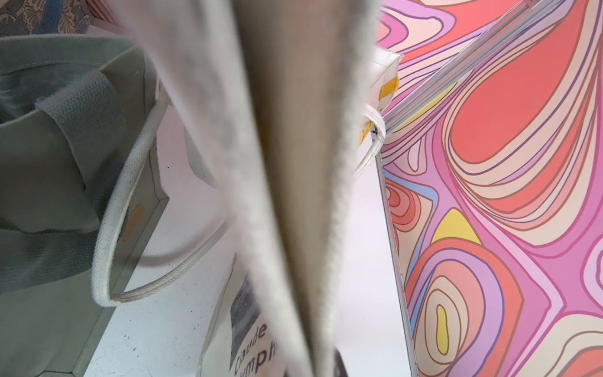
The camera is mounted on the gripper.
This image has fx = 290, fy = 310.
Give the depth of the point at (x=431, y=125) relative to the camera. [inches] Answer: 29.4in.
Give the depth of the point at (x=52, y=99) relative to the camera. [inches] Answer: 6.4in.
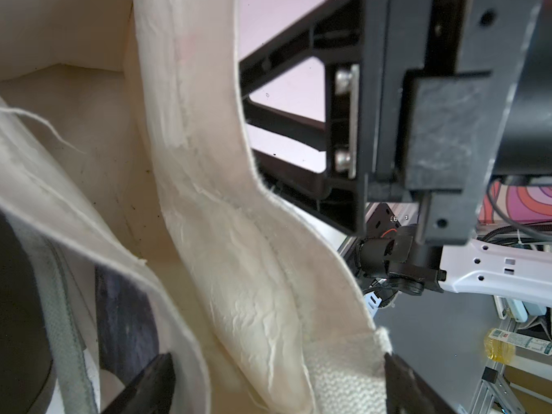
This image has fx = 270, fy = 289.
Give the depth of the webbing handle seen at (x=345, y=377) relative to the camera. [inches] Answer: 3.7in.
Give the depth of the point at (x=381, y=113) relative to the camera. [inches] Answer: 3.0in.
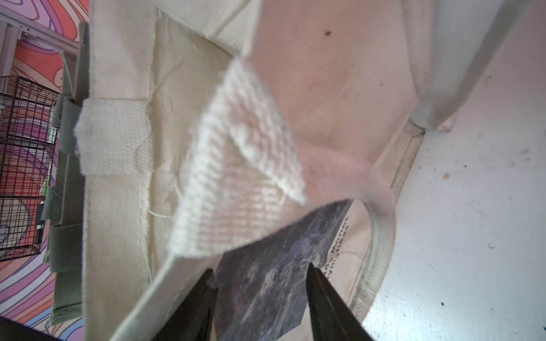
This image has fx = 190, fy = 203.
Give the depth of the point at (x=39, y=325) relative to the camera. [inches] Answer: 20.4in.
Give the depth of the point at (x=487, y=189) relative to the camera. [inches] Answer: 8.4in.
